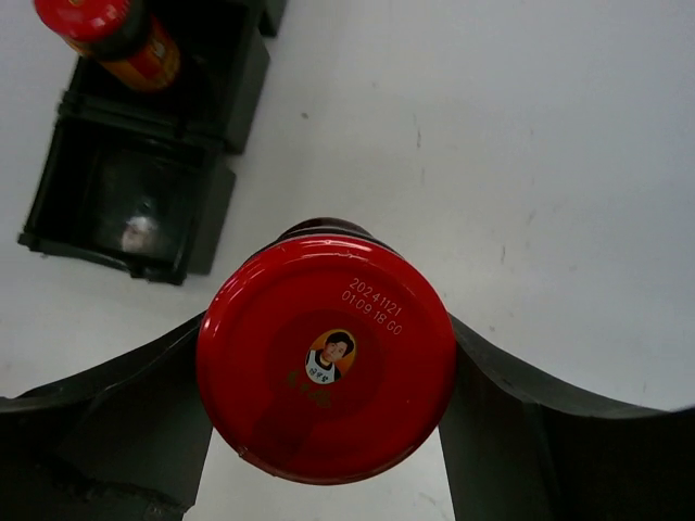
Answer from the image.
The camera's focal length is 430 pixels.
Q1. Let me check the distance from the point at (x=116, y=490) to the glossy red cap @ (x=327, y=368).
A1. about 5.2 centimetres

Q2. What's the depth to the point at (x=480, y=219)?
A2. about 40.3 centimetres

Q3. checking depth order, the point at (x=427, y=293) or the point at (x=220, y=465) nearer the camera?
A3. the point at (x=427, y=293)

Q4. If I'm looking through this camera, how far away is the glossy red cap @ (x=327, y=368)?
A4. about 11.0 centimetres

Q5. How much distance separates the camera from the point at (x=323, y=342)?
A5. about 10.9 centimetres

Q6. what is distance of the point at (x=116, y=490) to the camera
A6. about 7.5 centimetres

Q7. Need depth of the point at (x=539, y=279) from the camera.
A7. about 39.4 centimetres

Q8. Does the point at (x=20, y=321) fall at a range of less than 100 centimetres from the camera? Yes or no?
A8. yes

